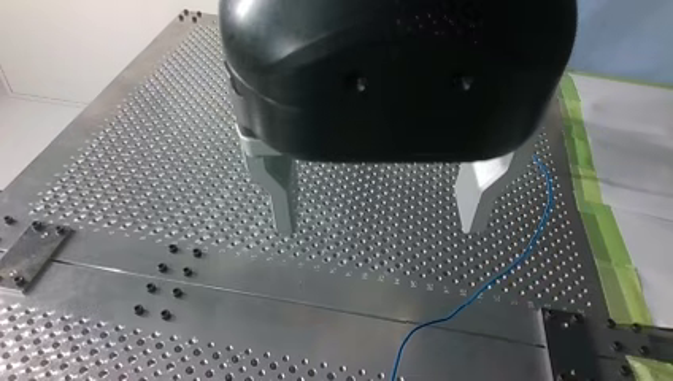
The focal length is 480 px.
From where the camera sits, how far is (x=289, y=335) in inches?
20.59

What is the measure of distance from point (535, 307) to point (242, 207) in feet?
1.297

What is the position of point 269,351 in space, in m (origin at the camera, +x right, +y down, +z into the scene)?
(-0.077, 0.153, 0.507)

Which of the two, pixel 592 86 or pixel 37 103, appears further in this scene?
pixel 37 103

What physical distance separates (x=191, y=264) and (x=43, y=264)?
165mm

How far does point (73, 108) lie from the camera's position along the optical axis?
6.216 feet

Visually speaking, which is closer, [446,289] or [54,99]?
[446,289]

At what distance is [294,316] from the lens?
1.772 feet

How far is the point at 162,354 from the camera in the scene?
49.6 cm

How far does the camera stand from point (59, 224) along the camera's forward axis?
0.609 meters

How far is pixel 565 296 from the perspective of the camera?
1.948ft

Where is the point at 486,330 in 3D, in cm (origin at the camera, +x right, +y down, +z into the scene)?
(16.4, 14.2, 54.8)

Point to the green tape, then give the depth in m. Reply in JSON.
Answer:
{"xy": [610, 238], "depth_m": 0.674}

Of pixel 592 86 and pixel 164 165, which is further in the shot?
pixel 592 86

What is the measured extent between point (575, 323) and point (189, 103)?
0.671 meters

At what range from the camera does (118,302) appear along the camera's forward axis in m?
0.535

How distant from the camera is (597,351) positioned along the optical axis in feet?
1.769

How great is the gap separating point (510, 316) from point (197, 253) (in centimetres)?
38.2
